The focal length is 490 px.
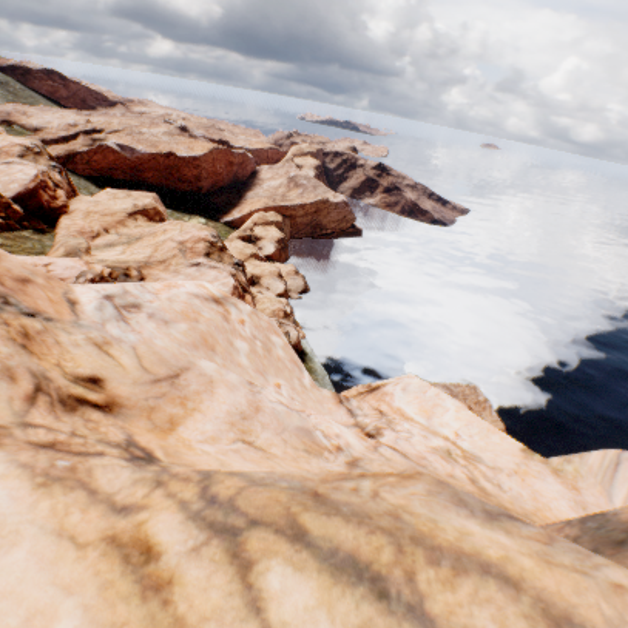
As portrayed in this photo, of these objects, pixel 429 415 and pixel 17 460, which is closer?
pixel 17 460

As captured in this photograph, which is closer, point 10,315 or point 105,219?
point 10,315

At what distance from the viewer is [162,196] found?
76284 millimetres

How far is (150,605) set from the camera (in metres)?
4.69

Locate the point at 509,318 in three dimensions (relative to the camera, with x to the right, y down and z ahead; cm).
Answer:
(2725, 13, 7199)

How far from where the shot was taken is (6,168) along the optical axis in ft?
162

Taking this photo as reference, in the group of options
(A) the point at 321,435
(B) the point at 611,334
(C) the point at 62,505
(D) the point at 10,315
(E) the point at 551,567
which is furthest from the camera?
(B) the point at 611,334

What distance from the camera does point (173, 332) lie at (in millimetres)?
12353

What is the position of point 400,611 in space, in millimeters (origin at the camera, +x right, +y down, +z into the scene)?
(715, 2495, 4698)

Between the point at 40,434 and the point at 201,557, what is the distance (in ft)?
10.6

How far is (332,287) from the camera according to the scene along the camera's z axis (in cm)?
6878

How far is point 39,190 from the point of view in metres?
48.6

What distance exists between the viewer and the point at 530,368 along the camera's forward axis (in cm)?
6004

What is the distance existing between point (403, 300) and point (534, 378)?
1917cm

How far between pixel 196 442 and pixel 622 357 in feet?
239

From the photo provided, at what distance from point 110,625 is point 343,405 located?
39.1 feet

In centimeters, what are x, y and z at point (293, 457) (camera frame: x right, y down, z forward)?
(-42, 266, 992)

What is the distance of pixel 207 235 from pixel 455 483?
43090mm

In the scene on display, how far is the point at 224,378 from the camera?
37.9 ft

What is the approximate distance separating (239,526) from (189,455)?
2488mm

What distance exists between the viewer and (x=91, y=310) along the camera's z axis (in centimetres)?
1107

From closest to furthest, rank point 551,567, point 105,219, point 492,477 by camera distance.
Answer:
point 551,567
point 492,477
point 105,219

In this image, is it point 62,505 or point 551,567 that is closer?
point 551,567
